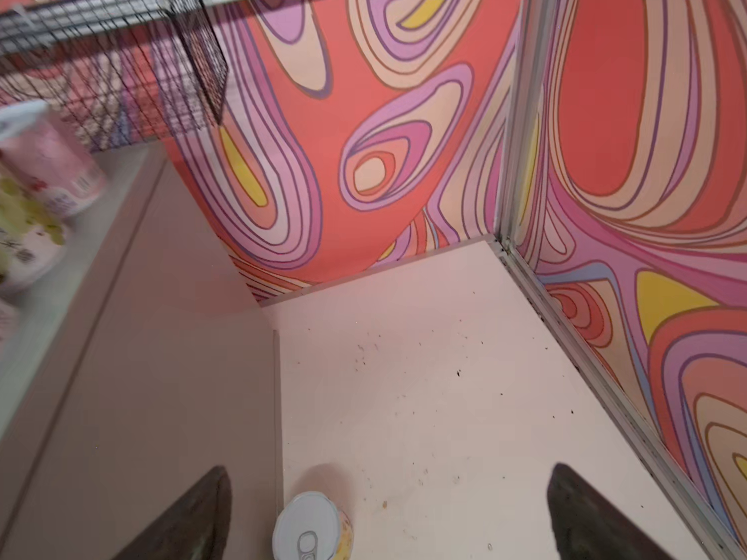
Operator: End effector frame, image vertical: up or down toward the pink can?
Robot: up
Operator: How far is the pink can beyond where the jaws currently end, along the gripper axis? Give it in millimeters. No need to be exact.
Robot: 197 mm
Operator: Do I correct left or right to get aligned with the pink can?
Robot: left
